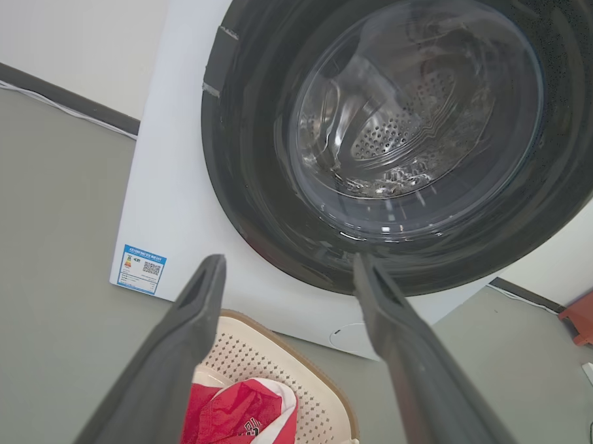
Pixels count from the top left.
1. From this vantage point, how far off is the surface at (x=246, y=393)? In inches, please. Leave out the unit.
18.4
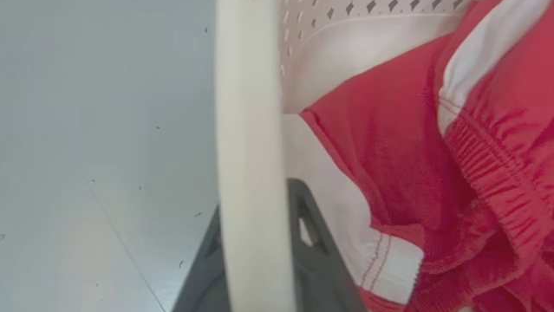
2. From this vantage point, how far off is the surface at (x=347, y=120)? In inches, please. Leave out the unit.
7.2
